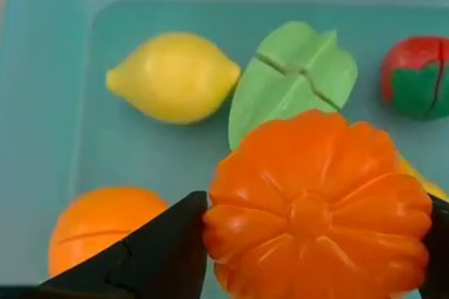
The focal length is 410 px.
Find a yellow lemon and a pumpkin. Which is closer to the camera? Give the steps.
Yellow lemon: pixel (175, 79), depth ≈ 17.8 cm
Pumpkin: pixel (319, 214), depth ≈ 7.2 cm
Compare the depths: 7.2 < 17.8
Closer: pumpkin
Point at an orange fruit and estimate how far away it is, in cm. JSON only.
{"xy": [111, 211], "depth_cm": 15.2}
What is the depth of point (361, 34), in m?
0.236
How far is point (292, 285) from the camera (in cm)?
7.2
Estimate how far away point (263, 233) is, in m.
0.074
